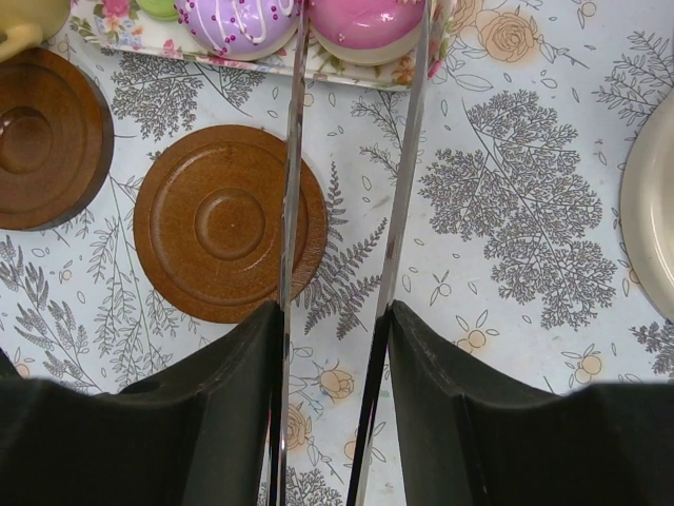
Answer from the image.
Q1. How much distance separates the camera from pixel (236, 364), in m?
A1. 0.089

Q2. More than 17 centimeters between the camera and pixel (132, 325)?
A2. yes

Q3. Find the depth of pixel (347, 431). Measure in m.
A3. 0.231

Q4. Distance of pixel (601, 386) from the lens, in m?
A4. 0.034

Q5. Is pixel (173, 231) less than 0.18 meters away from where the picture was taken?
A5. no

